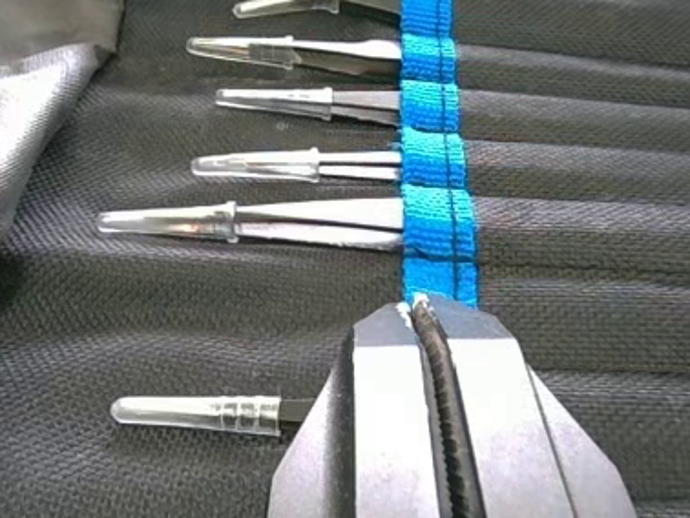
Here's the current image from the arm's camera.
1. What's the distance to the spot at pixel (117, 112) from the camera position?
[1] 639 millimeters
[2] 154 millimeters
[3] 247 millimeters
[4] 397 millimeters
2
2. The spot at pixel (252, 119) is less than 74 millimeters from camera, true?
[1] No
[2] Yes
1
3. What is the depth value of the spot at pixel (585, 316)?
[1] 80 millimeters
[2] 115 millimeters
2
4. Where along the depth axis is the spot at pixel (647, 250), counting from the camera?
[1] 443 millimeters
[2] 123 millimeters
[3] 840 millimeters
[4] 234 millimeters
2
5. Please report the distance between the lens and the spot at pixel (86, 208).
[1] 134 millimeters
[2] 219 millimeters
1
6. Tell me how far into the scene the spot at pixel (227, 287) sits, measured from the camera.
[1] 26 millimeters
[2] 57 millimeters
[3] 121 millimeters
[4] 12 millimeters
3
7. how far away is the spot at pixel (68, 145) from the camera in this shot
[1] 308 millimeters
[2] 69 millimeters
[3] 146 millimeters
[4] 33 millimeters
3
